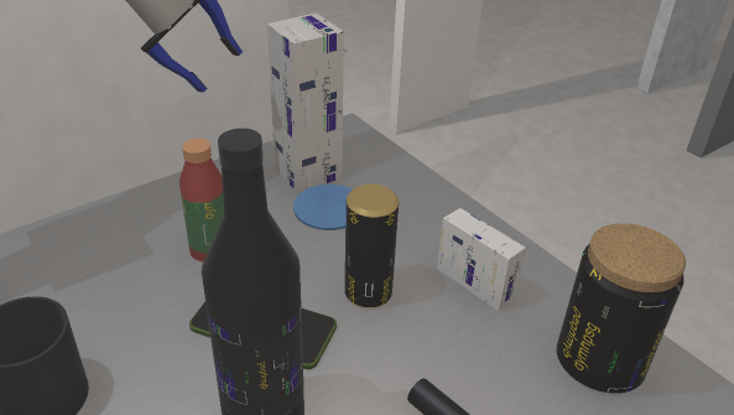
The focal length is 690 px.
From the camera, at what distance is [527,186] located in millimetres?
2586

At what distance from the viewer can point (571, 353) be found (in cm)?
67.9

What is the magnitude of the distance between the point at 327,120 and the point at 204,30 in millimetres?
348

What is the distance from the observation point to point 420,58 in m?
2.702

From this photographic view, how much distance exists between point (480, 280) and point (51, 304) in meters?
0.437

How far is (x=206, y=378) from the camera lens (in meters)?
0.674

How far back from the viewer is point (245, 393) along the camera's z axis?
56.6 centimetres

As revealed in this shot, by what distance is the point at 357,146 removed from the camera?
1.016 metres

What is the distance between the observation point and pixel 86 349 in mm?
695

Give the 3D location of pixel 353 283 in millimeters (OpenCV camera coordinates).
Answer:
(-15, 80, 739)

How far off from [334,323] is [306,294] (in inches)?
2.40

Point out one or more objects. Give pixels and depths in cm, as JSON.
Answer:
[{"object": "coaster", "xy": [322, 207], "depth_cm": 89.1}, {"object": "mug", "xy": [37, 380], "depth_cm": 58.0}, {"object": "bottle", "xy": [201, 196], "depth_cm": 74.8}, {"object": "jar", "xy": [620, 306], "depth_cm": 61.2}]

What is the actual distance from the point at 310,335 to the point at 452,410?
0.547 feet

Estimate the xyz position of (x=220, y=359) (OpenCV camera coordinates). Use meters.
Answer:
(-0.118, 0.123, 0.556)

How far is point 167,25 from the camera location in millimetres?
723
